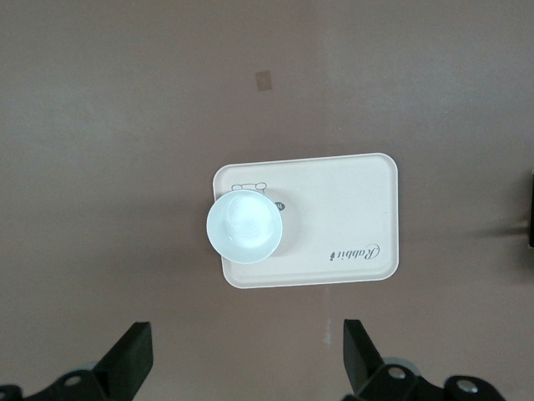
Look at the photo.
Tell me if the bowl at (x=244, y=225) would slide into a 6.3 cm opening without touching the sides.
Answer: No.
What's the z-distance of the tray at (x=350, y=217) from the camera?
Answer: About 55.0 cm.
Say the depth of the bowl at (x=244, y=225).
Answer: About 54.5 cm.
